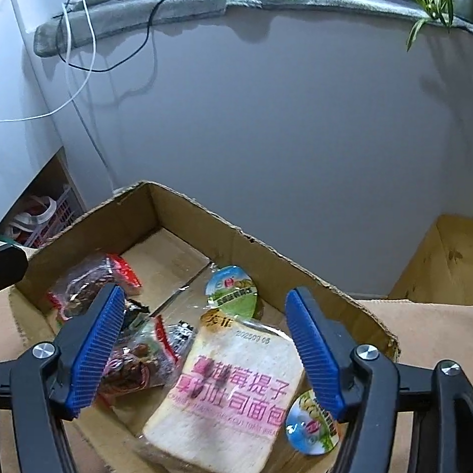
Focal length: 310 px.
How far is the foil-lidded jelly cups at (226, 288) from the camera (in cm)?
25.7
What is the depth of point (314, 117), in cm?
53.1
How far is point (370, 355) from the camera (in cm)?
6.7
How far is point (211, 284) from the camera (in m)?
0.25
